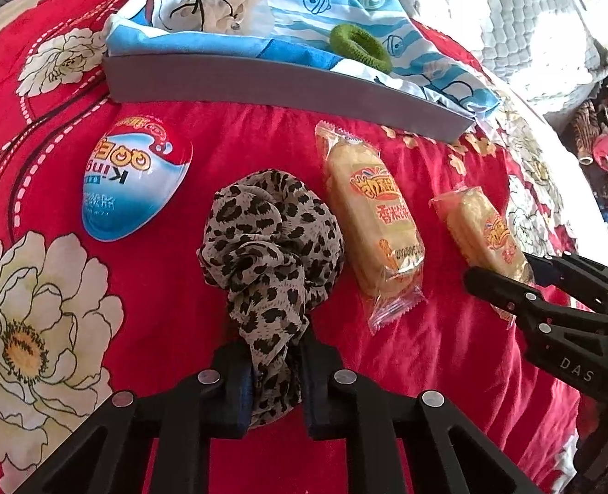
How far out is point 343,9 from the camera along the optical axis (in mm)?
259

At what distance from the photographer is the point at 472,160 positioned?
22.9cm

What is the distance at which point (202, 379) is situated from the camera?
2.85 inches

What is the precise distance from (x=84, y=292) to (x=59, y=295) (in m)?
0.015

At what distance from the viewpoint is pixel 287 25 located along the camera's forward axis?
235 mm

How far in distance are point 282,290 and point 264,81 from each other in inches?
5.39

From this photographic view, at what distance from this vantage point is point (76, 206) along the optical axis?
4.49 inches

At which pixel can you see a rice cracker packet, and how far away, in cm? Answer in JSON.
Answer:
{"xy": [376, 220], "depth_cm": 13.2}

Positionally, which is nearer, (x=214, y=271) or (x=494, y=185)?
(x=214, y=271)

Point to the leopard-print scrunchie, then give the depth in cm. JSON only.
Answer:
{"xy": [270, 236], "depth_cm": 9.9}

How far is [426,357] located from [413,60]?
29.5 cm

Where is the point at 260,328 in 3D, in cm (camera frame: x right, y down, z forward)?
(-1.4, 2.6, 8.8)

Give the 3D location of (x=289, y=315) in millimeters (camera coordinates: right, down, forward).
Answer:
(-5, 22, 91)

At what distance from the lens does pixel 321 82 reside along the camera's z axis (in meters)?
0.165

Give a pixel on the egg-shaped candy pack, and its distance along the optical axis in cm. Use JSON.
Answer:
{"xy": [135, 186], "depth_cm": 10.3}

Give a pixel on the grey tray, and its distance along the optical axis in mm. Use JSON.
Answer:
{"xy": [284, 85], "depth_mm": 163}

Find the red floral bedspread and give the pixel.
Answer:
(31,324)

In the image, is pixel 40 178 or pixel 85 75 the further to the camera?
pixel 85 75

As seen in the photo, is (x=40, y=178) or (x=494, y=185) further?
(x=494, y=185)

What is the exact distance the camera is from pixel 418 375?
13.9 cm

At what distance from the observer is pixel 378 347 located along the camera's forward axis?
137mm

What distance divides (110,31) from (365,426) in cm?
21.4
